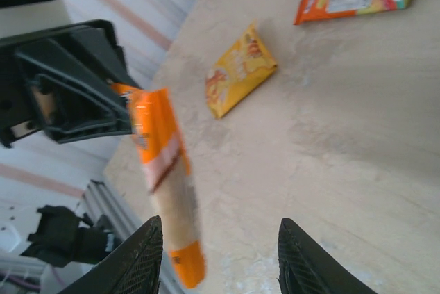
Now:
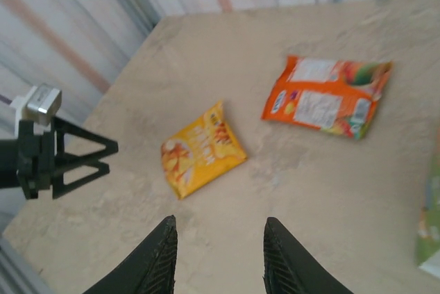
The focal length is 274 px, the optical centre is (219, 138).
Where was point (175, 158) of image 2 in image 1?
[214, 83]
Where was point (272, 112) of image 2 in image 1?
[304, 13]
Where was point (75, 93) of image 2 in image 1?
[145, 54]
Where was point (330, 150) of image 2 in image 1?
[368, 33]
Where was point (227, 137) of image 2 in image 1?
[259, 51]
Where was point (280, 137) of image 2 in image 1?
[313, 38]
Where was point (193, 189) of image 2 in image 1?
[228, 107]
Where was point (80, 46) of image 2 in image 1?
[142, 10]
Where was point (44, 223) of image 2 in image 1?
[126, 160]
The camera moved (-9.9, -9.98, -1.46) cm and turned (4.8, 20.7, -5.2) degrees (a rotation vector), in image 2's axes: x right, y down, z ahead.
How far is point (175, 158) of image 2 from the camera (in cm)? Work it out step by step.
Same point in image 1: (214, 83)
Lens distortion: small
Corrected for the turn = (214, 83) rotated by (-4.8, -20.7, 5.2) degrees = (115, 99)
Shift in x = 115 − 175 = -60 px
Pixels from centre = 115 − 219 = -104 px
Depth = (focal length × move right − pixels from centre × move ahead) ÷ shift = (274 × (-9.9) − (-104) × (-1.46)) ÷ (-60) = (-2712.6 − 151.84) ÷ (-60) = -2864.44 ÷ (-60) = 47.7 cm
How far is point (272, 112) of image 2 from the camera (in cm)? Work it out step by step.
Same point in image 1: (304, 13)
Lens distortion: small
Corrected for the turn = (304, 13) rotated by (-4.8, -20.7, 5.2) degrees = (210, 48)
Shift in y = 48 − 112 = -64 px
Pixels from centre = 48 − 138 = -90 px
Depth = (focal length × move down − pixels from centre × move ahead) ÷ shift = (274 × (-9.98) − (-90) × (-1.46)) ÷ (-64) = (-2734.52 − 131.4) ÷ (-64) = -2865.92 ÷ (-64) = 44.8 cm
